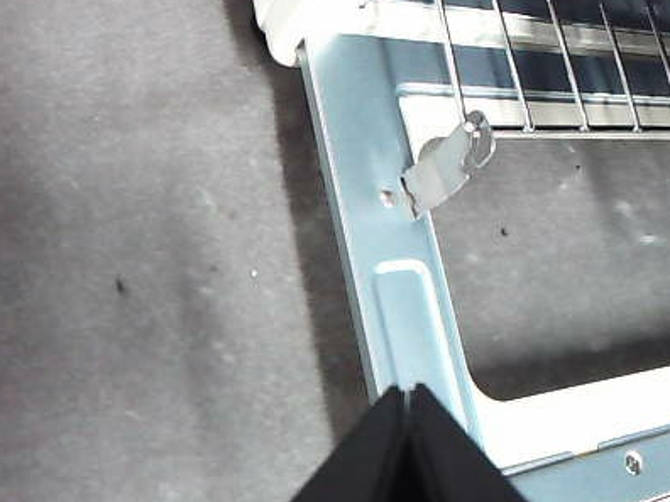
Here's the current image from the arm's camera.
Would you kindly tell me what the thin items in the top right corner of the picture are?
They are thin metal rods forming part of a wire rack.
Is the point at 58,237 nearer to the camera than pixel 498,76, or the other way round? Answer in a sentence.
Of pixel 498,76 and the point at 58,237, nearest the camera position is the point at 58,237.
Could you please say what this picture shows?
It shows a pale bluish metal frame with a small metal bracket and a wire rack, above a mottled grey surface, with a dark gripper at the bottom edge.
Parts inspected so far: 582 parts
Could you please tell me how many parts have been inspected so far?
582 parts
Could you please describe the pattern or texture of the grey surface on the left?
Mottled, with small specks
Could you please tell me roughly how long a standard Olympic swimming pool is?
50 metres
